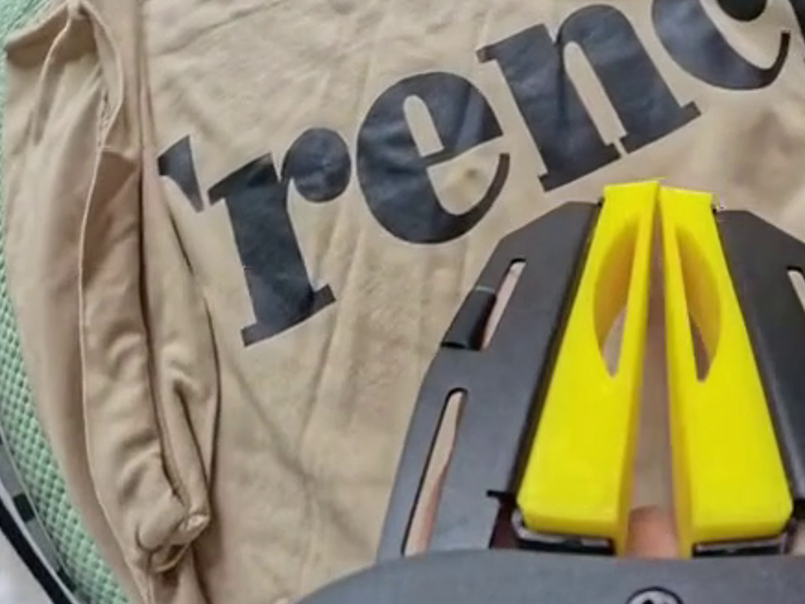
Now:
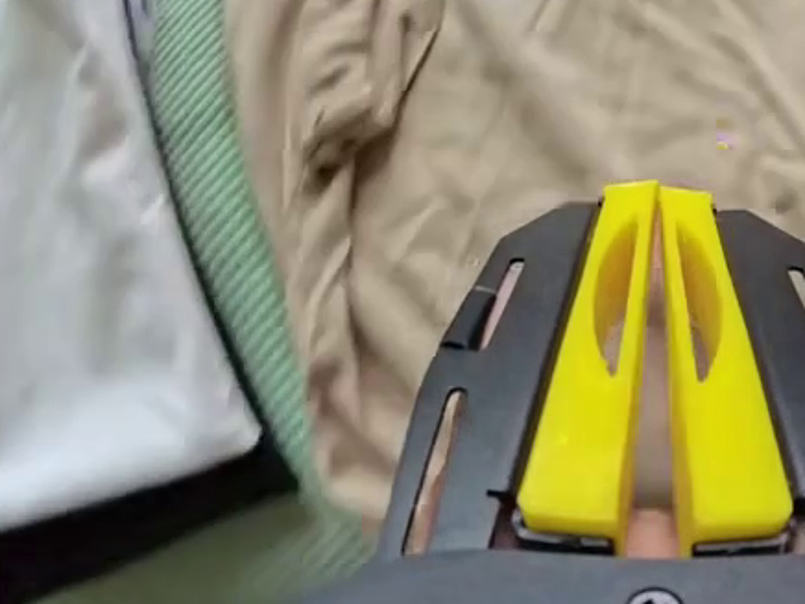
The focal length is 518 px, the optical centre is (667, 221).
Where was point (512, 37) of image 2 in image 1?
[294, 412]
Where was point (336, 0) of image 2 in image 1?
[109, 373]
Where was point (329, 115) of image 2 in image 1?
[145, 529]
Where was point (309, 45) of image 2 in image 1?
[100, 441]
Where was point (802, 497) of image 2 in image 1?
on the gripper
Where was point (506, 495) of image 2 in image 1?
on the gripper
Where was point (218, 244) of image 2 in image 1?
out of view
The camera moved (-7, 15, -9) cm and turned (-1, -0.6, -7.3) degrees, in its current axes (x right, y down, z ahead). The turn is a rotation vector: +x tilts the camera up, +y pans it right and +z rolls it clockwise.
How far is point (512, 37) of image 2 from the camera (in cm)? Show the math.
In image 1: (294, 412)
Lens distortion: too large to triangulate
Depth ≈ 25.9 cm
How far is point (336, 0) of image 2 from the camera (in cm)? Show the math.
In image 1: (109, 373)
Lens distortion: too large to triangulate
Depth ≈ 23.0 cm
